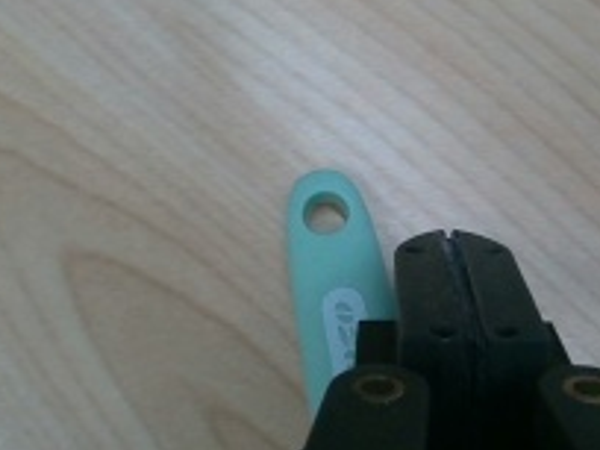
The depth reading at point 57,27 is 0.138 meters.
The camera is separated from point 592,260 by 0.114 meters.
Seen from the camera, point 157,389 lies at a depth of 0.118 meters.
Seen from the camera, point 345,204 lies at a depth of 0.120 meters.
